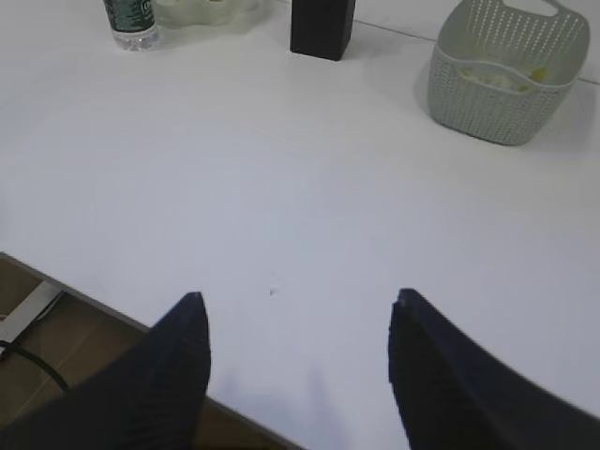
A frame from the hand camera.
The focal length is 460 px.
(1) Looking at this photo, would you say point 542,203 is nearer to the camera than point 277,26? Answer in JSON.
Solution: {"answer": true}
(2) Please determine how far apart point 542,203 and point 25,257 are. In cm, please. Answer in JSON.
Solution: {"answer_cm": 49}
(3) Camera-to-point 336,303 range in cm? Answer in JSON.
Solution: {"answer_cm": 39}
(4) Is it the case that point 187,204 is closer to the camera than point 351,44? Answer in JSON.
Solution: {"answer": true}
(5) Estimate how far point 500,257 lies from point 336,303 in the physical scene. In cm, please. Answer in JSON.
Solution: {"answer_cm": 16}
